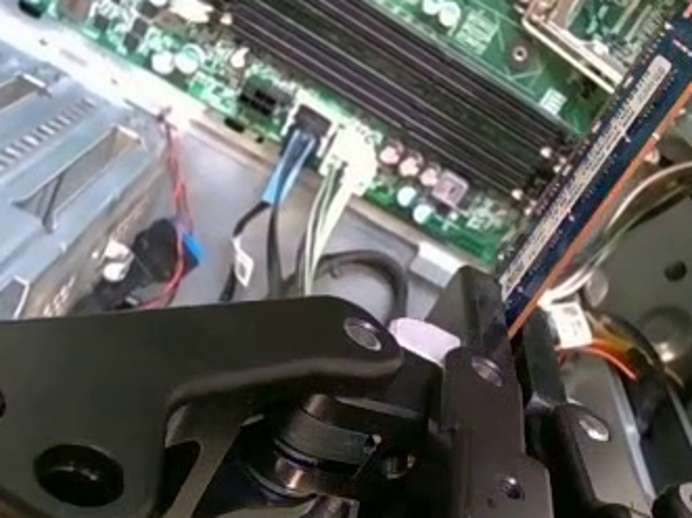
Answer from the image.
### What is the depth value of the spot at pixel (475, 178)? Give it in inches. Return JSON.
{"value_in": 13.2}

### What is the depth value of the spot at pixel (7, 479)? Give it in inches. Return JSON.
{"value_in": 2.6}

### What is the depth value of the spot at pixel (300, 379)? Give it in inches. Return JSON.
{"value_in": 3.8}

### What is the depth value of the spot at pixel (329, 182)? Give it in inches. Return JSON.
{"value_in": 12.3}

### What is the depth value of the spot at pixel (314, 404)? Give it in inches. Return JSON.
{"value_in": 3.9}

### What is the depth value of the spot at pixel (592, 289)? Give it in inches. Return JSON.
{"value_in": 14.2}

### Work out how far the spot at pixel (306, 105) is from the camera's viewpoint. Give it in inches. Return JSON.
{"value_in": 12.8}

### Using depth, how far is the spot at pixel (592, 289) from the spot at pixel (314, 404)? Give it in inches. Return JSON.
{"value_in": 11.2}

